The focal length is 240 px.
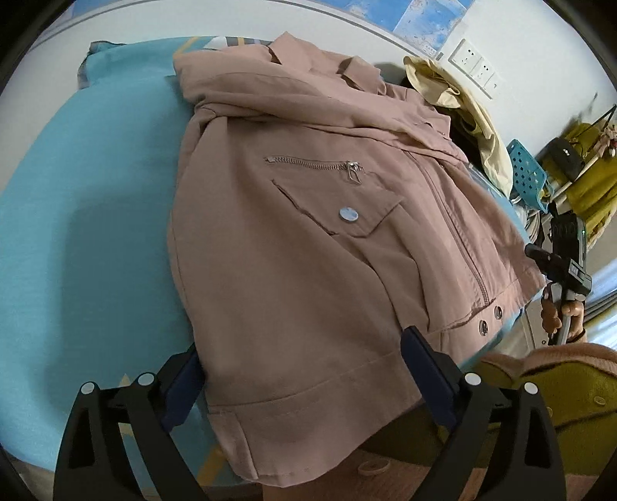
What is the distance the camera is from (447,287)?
5.64 inches

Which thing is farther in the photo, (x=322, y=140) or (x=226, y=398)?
(x=322, y=140)

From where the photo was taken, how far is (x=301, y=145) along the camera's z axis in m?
0.185

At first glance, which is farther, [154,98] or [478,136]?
[478,136]

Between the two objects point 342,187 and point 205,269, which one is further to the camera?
point 342,187

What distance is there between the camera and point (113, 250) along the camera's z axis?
10.1 cm

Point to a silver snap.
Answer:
(349, 214)

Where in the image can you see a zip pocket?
[314, 165]

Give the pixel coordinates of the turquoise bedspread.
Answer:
[96,216]

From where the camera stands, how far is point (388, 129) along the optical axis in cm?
23.6

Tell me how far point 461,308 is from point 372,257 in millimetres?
82

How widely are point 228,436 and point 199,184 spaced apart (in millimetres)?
130

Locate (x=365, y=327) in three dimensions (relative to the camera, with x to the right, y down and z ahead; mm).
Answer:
(28, 30, 115)

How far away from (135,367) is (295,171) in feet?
0.527

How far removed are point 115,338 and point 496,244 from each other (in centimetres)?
37.2

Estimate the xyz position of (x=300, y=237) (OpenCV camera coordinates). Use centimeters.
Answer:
(-0.4, -1.6, 12.8)

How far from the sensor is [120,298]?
9.3cm

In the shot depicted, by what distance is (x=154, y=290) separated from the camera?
0.102 meters

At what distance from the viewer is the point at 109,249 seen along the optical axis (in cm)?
10.1

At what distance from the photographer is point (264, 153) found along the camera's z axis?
16.4 centimetres
